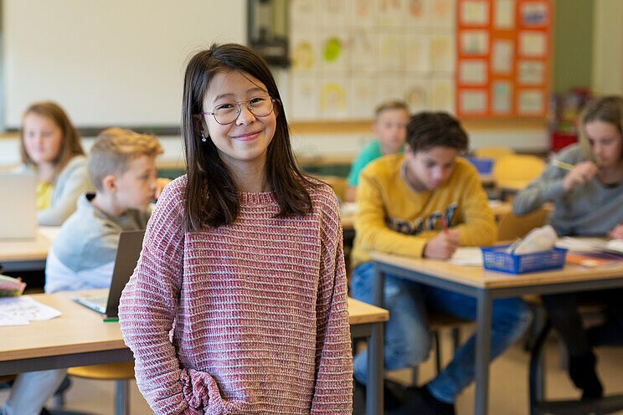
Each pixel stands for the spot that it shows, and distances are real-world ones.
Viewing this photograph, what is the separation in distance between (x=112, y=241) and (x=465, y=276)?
991mm

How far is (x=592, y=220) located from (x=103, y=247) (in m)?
1.86

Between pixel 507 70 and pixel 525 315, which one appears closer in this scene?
pixel 525 315

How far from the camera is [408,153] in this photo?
2958 millimetres

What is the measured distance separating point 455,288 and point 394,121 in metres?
1.75

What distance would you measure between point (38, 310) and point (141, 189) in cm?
49

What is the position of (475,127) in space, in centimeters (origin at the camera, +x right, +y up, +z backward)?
(124, 61, -695)

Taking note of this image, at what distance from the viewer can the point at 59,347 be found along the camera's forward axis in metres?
1.83

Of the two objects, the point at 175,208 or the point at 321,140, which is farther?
the point at 321,140

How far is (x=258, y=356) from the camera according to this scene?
1460mm

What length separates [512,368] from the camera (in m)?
4.23

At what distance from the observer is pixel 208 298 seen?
1.46m

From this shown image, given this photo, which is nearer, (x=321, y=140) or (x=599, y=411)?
(x=599, y=411)

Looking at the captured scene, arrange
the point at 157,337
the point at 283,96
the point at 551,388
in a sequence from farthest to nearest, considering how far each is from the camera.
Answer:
the point at 283,96, the point at 551,388, the point at 157,337

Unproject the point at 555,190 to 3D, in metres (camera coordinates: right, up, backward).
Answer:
(0.86, 0.06, -3.26)

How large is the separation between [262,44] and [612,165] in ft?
10.6

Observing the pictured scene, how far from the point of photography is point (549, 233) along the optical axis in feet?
8.96

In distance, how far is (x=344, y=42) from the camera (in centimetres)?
641

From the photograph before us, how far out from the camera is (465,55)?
6.86 m

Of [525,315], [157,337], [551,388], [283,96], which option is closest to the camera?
[157,337]

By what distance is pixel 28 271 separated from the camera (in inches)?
124

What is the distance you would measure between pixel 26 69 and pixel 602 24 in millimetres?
4432

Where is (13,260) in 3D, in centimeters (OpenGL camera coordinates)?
(-93, -17, -278)
